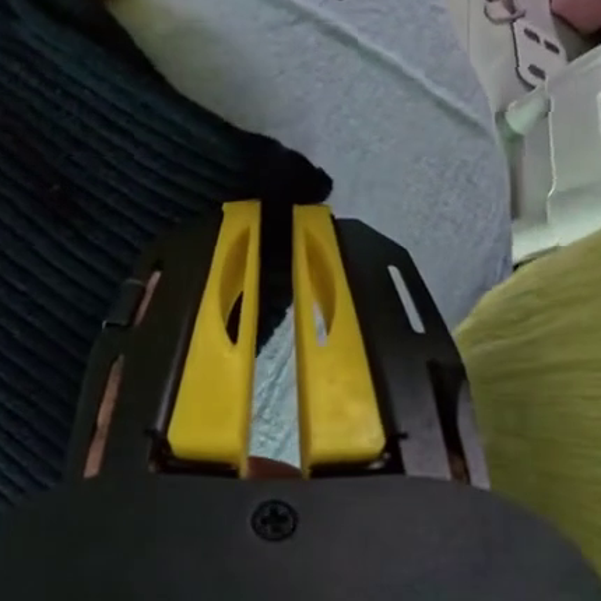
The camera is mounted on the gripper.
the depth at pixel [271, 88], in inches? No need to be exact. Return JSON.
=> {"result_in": 8}
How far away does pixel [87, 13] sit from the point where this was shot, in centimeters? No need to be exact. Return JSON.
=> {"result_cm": 15}
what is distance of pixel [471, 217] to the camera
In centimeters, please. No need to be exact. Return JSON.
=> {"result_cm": 22}
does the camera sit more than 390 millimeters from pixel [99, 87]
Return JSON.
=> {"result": false}
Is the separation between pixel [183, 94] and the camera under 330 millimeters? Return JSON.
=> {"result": true}
